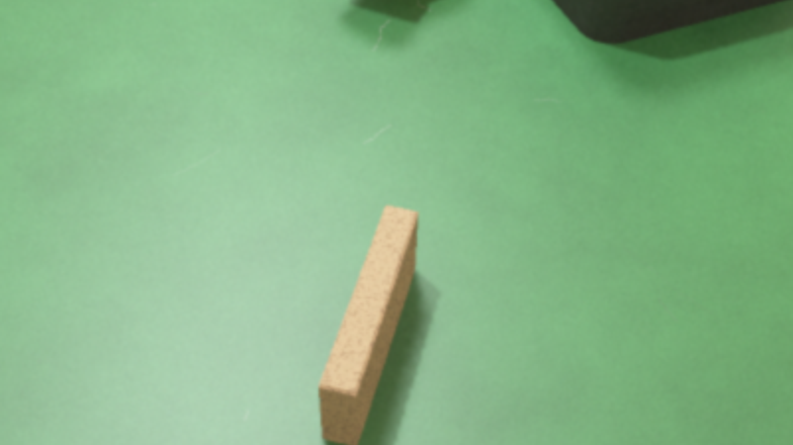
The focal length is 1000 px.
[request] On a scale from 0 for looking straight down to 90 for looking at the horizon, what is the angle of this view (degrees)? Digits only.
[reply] 43
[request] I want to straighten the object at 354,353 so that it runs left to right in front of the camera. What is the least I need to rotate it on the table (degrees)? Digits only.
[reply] 75
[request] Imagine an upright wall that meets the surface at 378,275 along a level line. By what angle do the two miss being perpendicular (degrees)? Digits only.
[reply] 0
